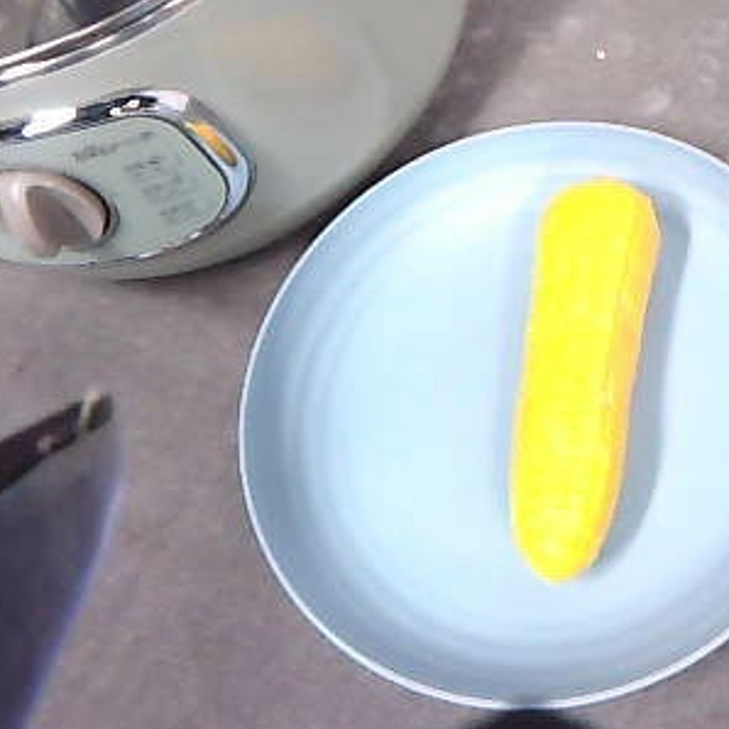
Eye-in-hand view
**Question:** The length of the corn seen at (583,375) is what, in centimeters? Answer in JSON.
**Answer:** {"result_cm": 13.2}

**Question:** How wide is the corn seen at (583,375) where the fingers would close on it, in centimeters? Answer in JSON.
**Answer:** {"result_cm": 3.6}

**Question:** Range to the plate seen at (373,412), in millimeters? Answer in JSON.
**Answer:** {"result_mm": 382}

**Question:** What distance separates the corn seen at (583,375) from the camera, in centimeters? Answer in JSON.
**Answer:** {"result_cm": 34.1}

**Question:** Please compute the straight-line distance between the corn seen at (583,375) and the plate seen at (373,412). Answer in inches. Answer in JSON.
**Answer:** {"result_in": 3.3}

